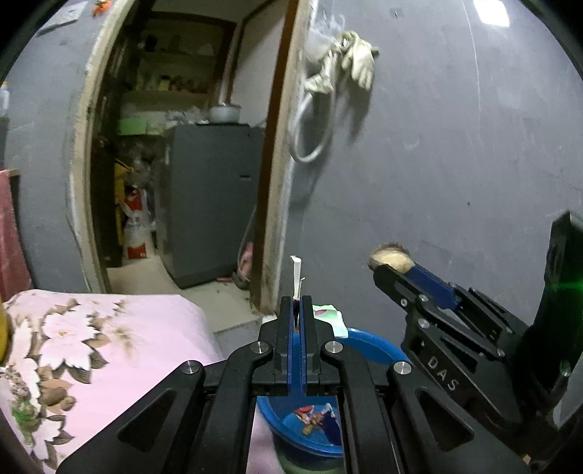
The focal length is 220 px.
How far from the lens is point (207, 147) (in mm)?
906

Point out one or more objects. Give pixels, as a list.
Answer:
- pink flowered sheet (91, 346)

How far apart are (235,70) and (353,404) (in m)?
1.993

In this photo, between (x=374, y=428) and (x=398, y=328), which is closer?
(x=374, y=428)

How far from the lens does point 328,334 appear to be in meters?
0.091

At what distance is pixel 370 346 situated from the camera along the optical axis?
385 millimetres

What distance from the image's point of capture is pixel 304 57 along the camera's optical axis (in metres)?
0.616

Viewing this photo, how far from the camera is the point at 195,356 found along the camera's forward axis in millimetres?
208

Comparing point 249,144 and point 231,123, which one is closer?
point 231,123

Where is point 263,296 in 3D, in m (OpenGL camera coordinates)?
(-0.135, -0.231, -1.004)

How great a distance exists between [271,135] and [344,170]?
0.313m

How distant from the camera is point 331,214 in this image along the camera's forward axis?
802mm

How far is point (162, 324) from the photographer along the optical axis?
0.234 metres

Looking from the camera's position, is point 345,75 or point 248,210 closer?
point 345,75

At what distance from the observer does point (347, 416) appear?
46 millimetres

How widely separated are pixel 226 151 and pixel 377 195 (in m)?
0.736

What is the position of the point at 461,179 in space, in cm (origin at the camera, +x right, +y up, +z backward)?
(43.0, 17.0, -43.4)

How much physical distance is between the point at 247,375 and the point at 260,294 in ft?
3.178
